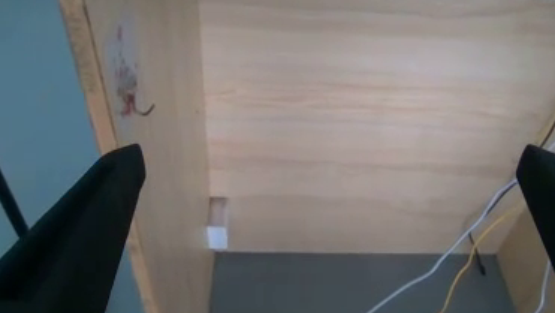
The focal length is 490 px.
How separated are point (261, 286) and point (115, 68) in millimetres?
891

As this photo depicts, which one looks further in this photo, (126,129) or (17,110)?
(17,110)

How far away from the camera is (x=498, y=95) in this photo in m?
0.903

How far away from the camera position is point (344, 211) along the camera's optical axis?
1112 mm

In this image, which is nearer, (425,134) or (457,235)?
(425,134)

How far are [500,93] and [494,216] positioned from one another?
35.1 cm

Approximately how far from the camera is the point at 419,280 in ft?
3.840

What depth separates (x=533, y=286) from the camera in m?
1.081

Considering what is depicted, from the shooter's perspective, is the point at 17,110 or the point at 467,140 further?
the point at 17,110

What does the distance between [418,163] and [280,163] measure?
280mm

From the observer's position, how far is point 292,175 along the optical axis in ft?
3.370

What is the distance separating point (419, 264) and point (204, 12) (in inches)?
30.85

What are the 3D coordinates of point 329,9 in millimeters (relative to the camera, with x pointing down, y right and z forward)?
(-221, 81, 778)

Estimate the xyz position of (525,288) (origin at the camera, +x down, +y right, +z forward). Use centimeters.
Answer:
(29.8, 56.2, 110.6)

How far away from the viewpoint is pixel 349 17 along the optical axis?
0.789 metres

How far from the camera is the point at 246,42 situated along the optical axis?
2.667ft

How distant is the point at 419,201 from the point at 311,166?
270 millimetres

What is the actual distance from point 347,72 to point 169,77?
41.0 centimetres

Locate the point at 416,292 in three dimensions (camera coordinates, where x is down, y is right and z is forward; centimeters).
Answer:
(31.8, 32.4, 115.0)

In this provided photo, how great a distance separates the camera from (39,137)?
142.2 cm

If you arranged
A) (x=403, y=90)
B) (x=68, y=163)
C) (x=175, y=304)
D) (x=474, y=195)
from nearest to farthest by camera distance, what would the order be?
(x=175, y=304) → (x=403, y=90) → (x=474, y=195) → (x=68, y=163)

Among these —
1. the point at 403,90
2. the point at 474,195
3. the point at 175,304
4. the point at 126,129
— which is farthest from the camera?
the point at 474,195

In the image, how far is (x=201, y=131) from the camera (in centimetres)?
83.8
